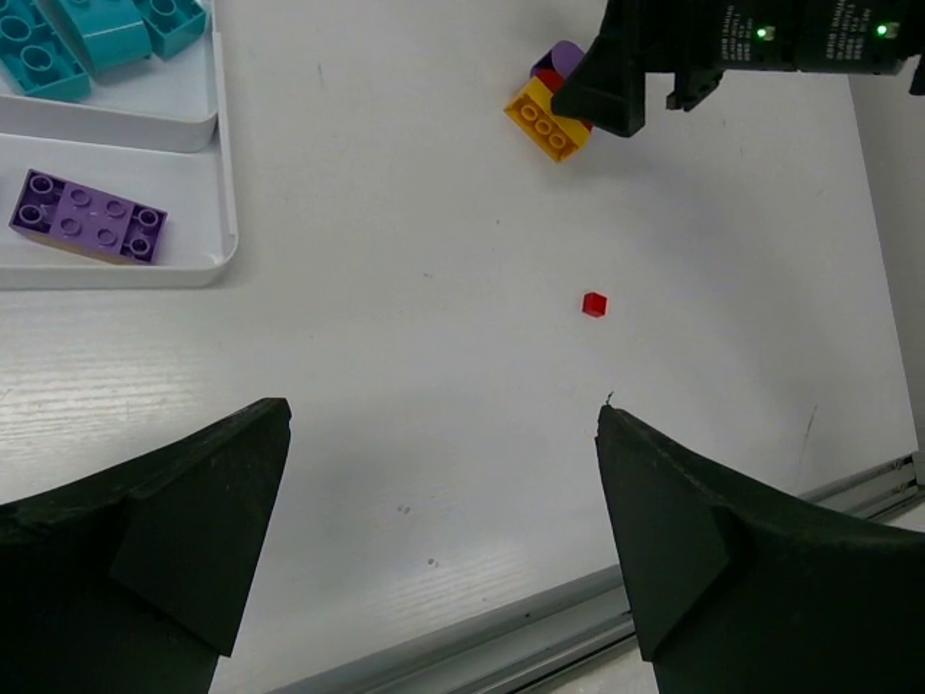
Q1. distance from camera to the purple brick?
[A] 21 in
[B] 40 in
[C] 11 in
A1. C

